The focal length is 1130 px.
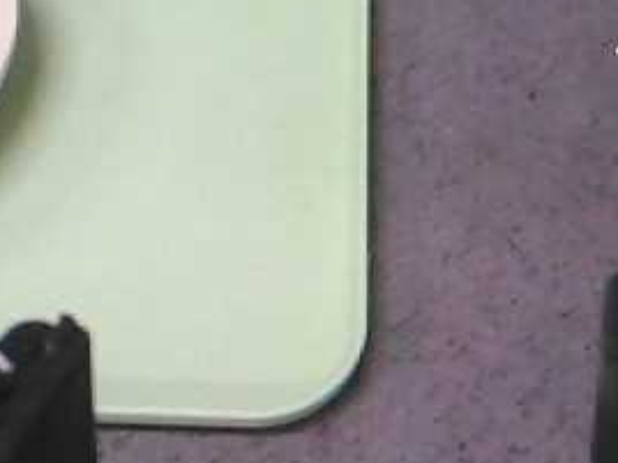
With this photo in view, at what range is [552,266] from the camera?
1.270ft

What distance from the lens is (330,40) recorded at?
1.493ft

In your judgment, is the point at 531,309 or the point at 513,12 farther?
the point at 513,12

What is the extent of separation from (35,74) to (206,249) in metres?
0.11

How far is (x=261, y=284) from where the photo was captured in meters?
0.38

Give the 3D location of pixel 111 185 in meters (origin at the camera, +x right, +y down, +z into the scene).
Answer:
(-0.071, -0.017, 0.410)

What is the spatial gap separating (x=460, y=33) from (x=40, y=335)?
0.37 meters

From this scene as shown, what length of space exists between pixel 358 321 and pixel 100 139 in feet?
0.42

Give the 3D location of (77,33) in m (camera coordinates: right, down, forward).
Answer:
(-0.095, -0.081, 0.460)

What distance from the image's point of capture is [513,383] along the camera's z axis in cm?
36.0

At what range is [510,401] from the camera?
356 mm

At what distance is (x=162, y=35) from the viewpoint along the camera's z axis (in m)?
0.46

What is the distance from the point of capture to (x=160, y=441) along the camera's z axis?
0.35 metres

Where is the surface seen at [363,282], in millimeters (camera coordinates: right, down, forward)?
(18, 16, 373)

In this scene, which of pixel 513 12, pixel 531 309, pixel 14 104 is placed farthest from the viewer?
pixel 513 12

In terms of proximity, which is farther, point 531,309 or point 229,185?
point 229,185

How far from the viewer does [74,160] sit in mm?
418

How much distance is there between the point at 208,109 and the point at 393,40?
0.08 m

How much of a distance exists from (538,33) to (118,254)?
195 mm

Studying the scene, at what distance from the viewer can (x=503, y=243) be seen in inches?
15.49

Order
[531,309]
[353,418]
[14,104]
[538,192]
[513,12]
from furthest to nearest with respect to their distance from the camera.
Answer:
1. [513,12]
2. [14,104]
3. [538,192]
4. [531,309]
5. [353,418]

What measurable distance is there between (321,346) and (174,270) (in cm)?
5.8

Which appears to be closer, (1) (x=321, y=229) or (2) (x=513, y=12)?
(1) (x=321, y=229)
